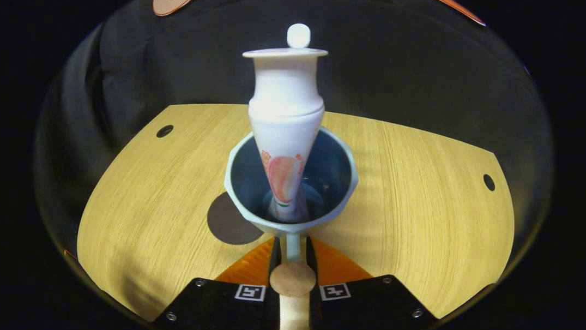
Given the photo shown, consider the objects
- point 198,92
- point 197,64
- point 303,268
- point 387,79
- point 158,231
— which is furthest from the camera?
point 198,92

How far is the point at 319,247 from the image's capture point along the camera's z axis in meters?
0.12

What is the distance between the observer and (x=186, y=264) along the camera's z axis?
16.1cm

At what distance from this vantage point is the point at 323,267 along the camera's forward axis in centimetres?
9.5

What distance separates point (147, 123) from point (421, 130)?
0.82m

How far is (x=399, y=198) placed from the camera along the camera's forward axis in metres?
0.22

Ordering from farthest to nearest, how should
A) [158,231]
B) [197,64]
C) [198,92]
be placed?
[198,92] → [197,64] → [158,231]

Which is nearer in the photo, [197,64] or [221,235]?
[221,235]

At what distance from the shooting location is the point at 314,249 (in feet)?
0.40

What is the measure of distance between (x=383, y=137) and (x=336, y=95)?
0.13 metres

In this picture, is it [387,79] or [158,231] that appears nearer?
[158,231]

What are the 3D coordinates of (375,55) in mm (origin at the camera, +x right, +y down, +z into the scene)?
(136, -202, 209)

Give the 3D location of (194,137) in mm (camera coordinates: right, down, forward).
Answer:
(-210, -67, 326)

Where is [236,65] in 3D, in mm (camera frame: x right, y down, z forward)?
(-113, -230, 288)

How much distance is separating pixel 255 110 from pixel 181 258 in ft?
0.78

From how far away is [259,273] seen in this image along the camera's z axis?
0.294 feet

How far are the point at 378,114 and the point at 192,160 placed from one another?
0.39m

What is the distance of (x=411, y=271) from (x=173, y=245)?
323mm

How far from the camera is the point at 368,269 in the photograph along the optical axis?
0.518 feet

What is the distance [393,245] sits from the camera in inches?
6.85

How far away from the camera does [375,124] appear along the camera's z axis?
33.2 centimetres

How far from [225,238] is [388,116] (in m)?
0.40

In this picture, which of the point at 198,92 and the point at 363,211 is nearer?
the point at 363,211
